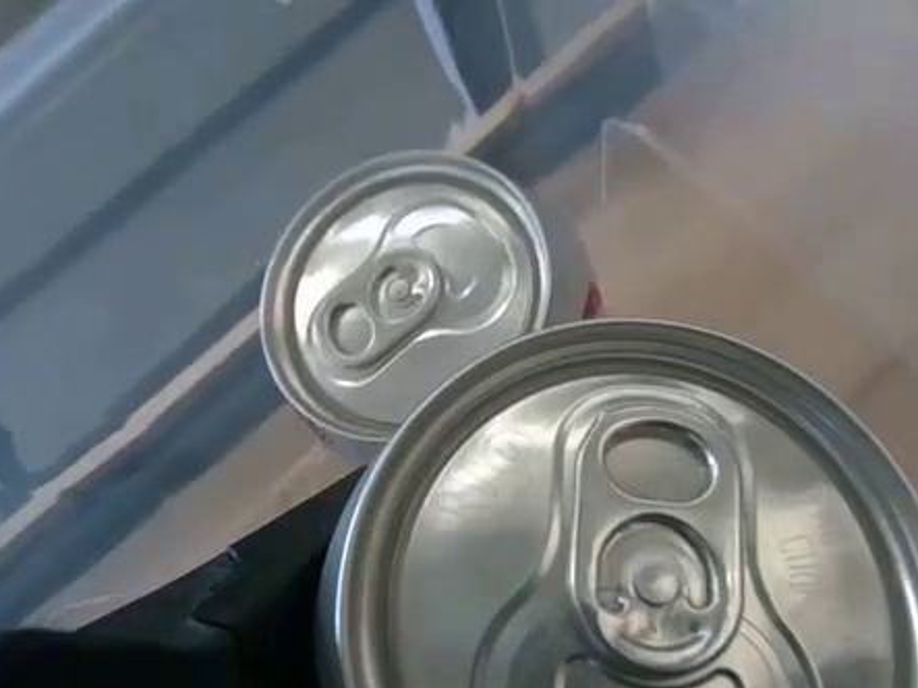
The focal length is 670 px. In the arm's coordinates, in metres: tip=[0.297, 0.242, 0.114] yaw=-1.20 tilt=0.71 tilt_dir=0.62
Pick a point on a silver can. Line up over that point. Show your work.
Silver can: at (639, 543)
Going straight down, the gripper lands at: (592, 496)
Offset right in the image ≈ 0.009 m
Offset up in the image ≈ -0.011 m
Image right, in the arm's axes = (cos(yaw), sin(yaw)) = (cos(-1.20), sin(-1.20)) = (0.362, -0.932)
Image up, in the arm's axes = (-sin(yaw), cos(yaw)) = (0.932, 0.362)
Move = offset right × image right + offset up × image up = 0.009 × (0.362, -0.932) + (-0.011) × (0.932, 0.362) = (-0.007, -0.012) m
New position = tip + move = (0.297, 0.242) + (-0.007, -0.012) = (0.290, 0.230) m
Distance to move = √((-0.007)² + (-0.012)²) = 0.014 m
Lined up to begin with (within 0.02 m)? 0.014 < 0.02, so yes
